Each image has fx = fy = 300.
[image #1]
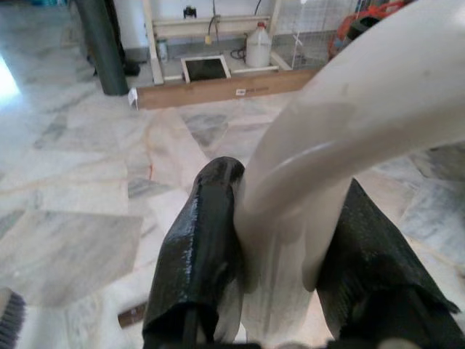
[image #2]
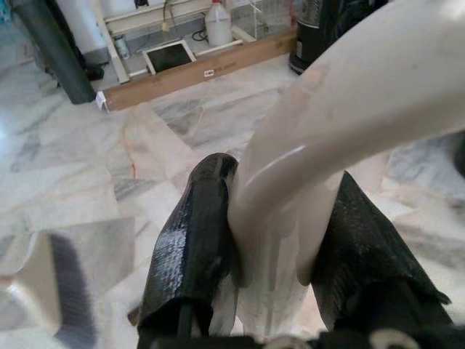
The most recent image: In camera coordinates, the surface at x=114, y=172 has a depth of 113 cm.
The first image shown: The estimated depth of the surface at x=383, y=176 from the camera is 118 cm.
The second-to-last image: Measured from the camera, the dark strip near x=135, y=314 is 75 cm away.
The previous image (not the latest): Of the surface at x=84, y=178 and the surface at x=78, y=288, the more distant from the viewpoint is the surface at x=84, y=178.
